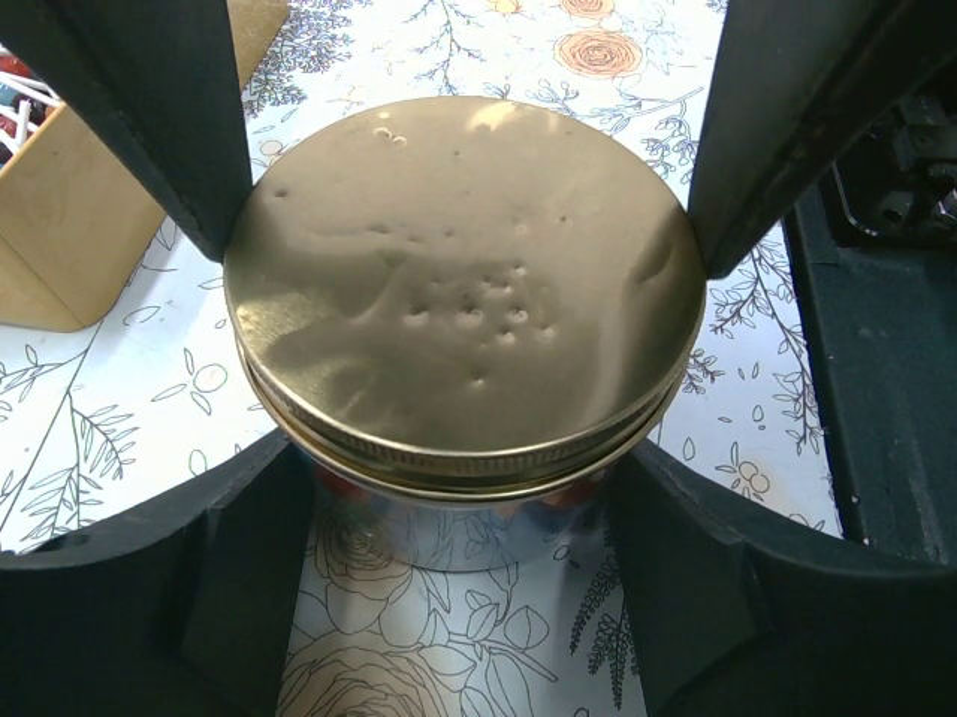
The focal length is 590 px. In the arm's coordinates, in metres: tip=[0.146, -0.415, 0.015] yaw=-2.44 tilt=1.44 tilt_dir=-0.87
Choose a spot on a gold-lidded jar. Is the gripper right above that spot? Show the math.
Gold-lidded jar: pixel (467, 280)
Going straight down, the gripper lands at: (461, 434)
Gap right in the picture: about 0.000 m
Gap up in the picture: about -0.003 m
Picture right, in the arm's axes = (cos(yaw), sin(yaw)) = (cos(-2.44), sin(-2.44)) = (-0.764, -0.645)
Picture up, in the arm's axes = (-sin(yaw), cos(yaw)) = (0.645, -0.764)
Move = gap right * picture right + gap up * picture up = 0.000 * (-0.764, -0.645) + (-0.003) * (0.645, -0.764) = (-0.002, 0.002) m
New position = tip + move = (0.146, -0.415) + (-0.002, 0.002) = (0.144, -0.413) m
Length of the move = sqrt((-0.002)^2 + 0.002^2) = 0.003 m
Lined up (within 0.02 m)? 0.003 < 0.02, so yes
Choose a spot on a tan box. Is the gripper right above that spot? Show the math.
Tan box: pixel (78, 220)
Going straight down, the gripper lands at: (461, 434)
Gap right in the picture: about -0.105 m
Gap up in the picture: about 0.052 m
Picture right, in the arm's axes = (cos(yaw), sin(yaw)) = (cos(-2.44), sin(-2.44)) = (-0.764, -0.645)
Picture up, in the arm's axes = (-sin(yaw), cos(yaw)) = (0.645, -0.764)
Move = gap right * picture right + gap up * picture up = -0.105 * (-0.764, -0.645) + 0.052 * (0.645, -0.764) = (0.114, 0.028) m
New position = tip + move = (0.146, -0.415) + (0.114, 0.028) = (0.260, -0.387) m
Length of the move = sqrt(0.114^2 + 0.028^2) = 0.117 m
Lined up (within 0.02 m)? 0.117 >= 0.02, so no
